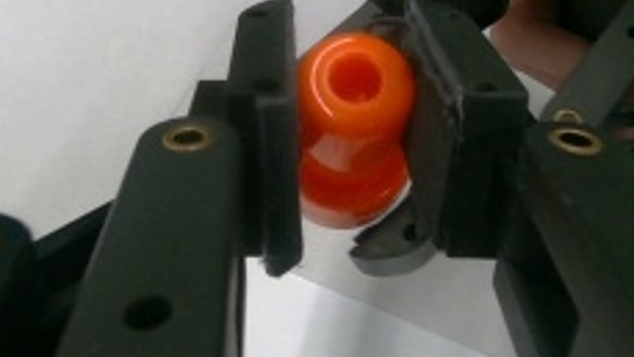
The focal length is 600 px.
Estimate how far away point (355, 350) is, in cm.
18.8
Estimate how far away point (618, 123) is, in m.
0.118
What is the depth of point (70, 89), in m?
0.235
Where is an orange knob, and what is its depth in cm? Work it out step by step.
Pixel: (352, 70)
Edges: (357, 34), (357, 225)
Size in the image = 225 − 34 = 191 px
Real size ≈ 3.4 cm
Depth = focal length × real size / size in the image = 600 × 3.4 / 191 = 10.7 cm
